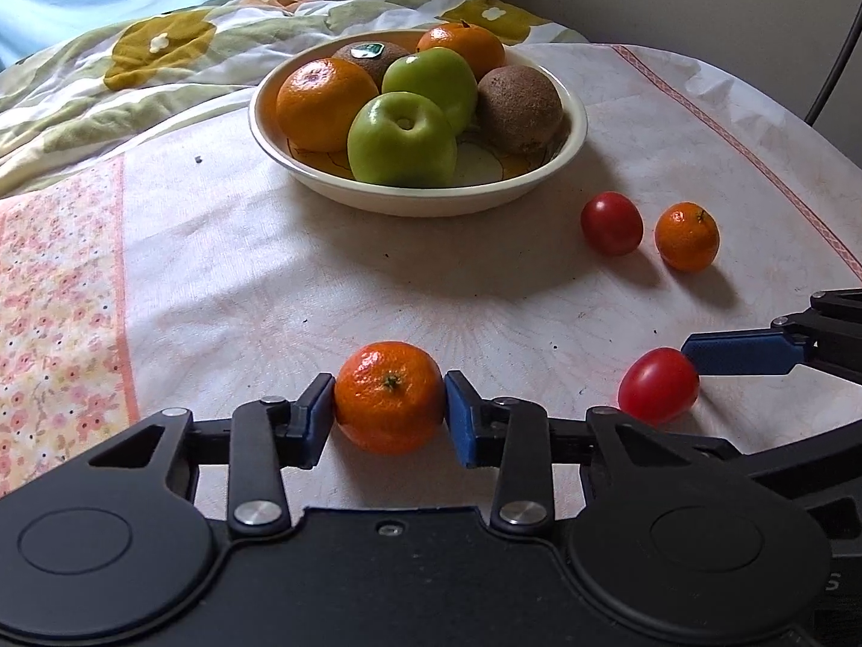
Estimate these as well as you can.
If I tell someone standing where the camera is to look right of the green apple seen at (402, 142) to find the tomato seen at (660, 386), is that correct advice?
Yes
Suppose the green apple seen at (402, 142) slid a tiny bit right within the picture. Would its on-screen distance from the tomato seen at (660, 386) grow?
No
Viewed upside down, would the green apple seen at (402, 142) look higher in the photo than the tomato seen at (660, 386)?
No
